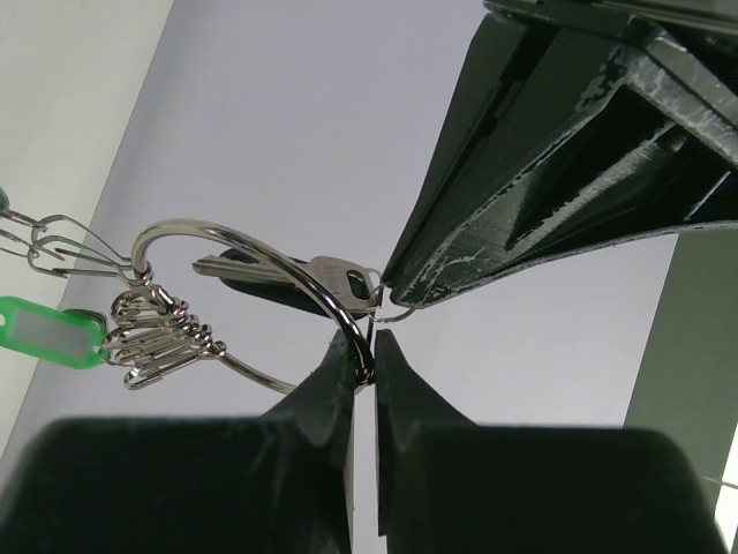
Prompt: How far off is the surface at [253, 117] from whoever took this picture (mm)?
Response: 699 mm

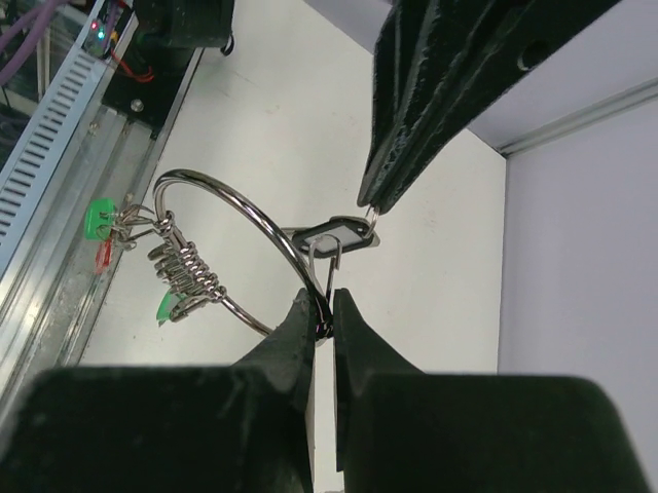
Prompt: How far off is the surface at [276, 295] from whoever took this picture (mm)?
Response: 542 mm

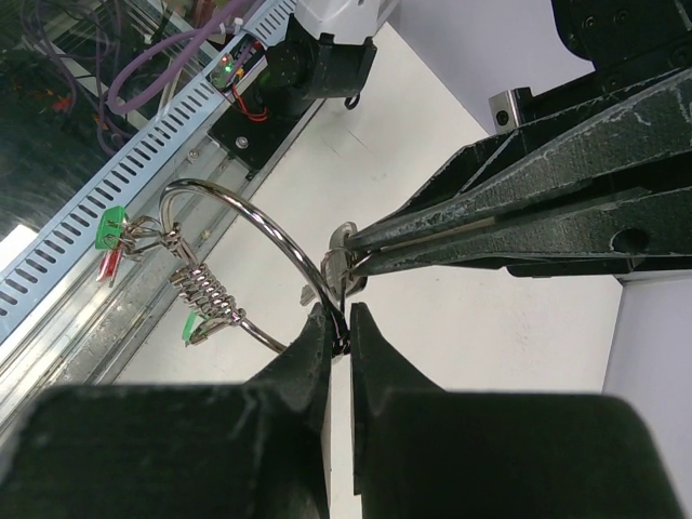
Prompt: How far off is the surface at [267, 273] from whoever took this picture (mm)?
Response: 470 mm

